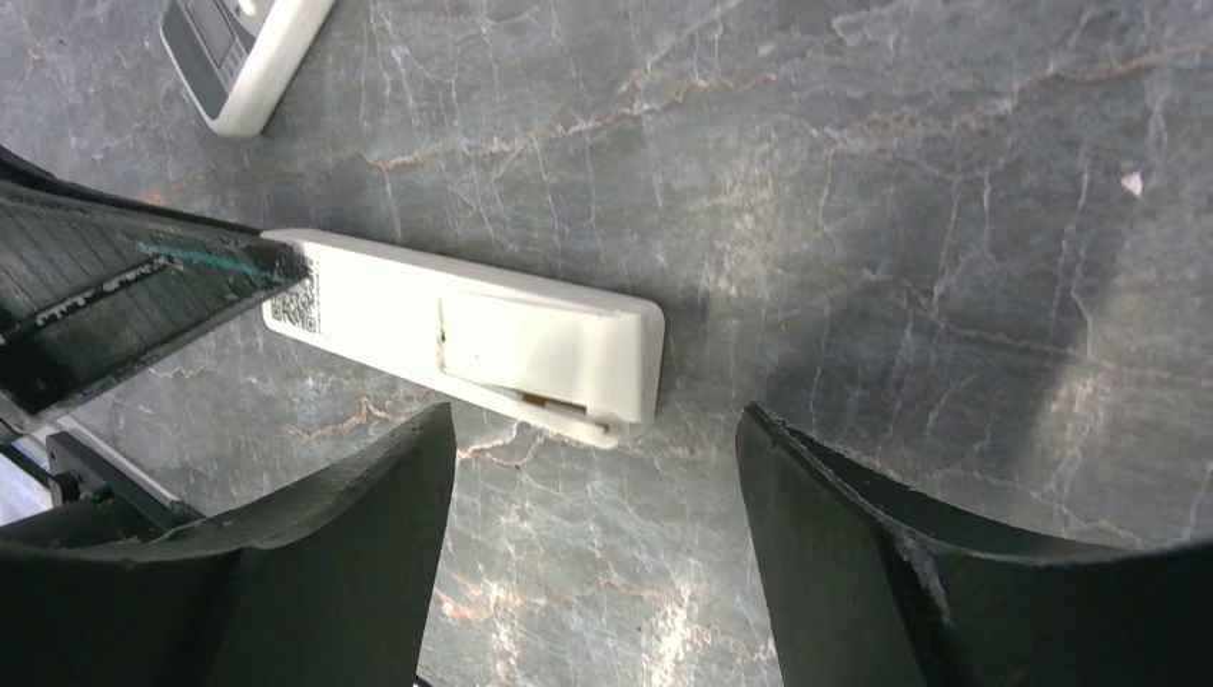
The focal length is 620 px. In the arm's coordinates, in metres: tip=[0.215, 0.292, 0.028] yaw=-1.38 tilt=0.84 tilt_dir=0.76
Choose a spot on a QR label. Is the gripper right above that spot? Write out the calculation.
QR label: at (296, 304)
Spot straight below the gripper: (603, 411)
Error right in the picture ≈ -0.119 m
Error up in the picture ≈ 0.018 m
Picture right, in the arm's axes = (cos(yaw), sin(yaw)) = (cos(-1.38), sin(-1.38)) = (0.190, -0.982)
Picture up, in the arm's axes = (-sin(yaw), cos(yaw)) = (0.982, 0.190)
Move = error right × picture right + error up × picture up = -0.119 × (0.190, -0.982) + 0.018 × (0.982, 0.190) = (-0.005, 0.120) m
Target = tip + move = (0.215, 0.292) + (-0.005, 0.120) = (0.210, 0.412) m
Distance to move = √((-0.005)² + 0.120²) = 0.120 m
Lined up (within 0.02 m)? 0.120 ≥ 0.02, so no
